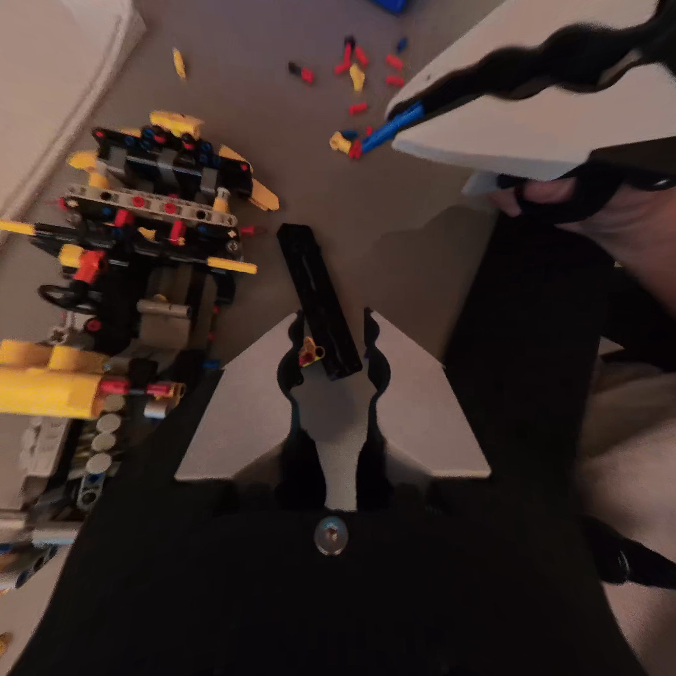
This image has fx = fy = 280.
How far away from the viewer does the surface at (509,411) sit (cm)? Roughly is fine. 18 cm
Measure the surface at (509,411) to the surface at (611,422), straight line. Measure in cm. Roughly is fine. 12 cm
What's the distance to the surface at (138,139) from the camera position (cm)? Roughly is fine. 16 cm
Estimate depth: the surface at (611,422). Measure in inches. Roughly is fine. 9 in
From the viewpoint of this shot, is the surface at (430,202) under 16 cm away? no
